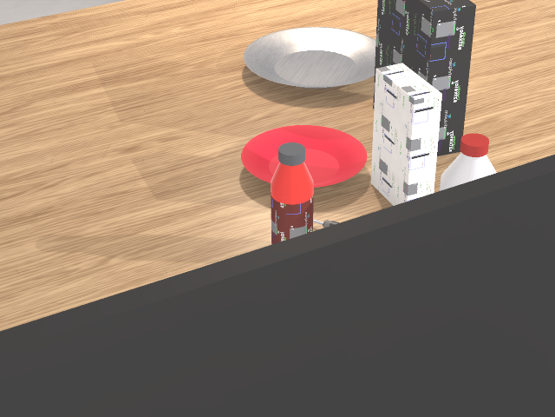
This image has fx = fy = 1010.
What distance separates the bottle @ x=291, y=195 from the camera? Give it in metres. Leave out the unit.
1.13

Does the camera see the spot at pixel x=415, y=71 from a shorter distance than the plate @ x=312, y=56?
yes

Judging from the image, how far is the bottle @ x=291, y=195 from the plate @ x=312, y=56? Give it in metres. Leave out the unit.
0.59

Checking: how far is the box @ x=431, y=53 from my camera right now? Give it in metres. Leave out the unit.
1.30

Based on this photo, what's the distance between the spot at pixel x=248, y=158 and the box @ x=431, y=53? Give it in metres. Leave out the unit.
0.28

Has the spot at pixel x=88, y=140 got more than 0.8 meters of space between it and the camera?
yes

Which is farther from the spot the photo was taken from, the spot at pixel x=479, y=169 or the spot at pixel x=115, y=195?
spot at pixel x=115, y=195

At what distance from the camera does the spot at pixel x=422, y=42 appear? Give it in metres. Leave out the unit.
1.31

